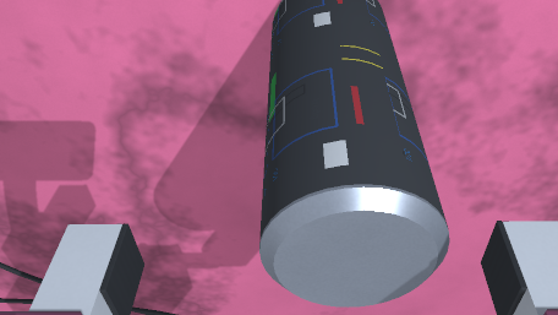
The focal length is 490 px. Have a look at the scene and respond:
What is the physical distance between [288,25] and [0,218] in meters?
0.25

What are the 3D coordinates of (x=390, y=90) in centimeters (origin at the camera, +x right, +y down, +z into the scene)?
(3.6, -2.2, 15.5)

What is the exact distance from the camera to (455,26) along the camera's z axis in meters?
0.23

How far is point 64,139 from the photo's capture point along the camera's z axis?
28.4 centimetres

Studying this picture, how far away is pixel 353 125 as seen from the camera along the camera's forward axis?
136 millimetres

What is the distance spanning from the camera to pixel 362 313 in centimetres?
41.1

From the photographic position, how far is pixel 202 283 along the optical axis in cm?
38.3

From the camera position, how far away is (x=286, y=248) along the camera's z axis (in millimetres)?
129

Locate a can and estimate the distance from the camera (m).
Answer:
[344,156], 0.127 m

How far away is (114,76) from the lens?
0.833 ft

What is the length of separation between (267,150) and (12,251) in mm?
281

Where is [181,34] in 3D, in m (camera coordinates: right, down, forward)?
(-0.046, -0.059, 0.237)

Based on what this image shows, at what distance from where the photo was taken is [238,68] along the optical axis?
0.816ft
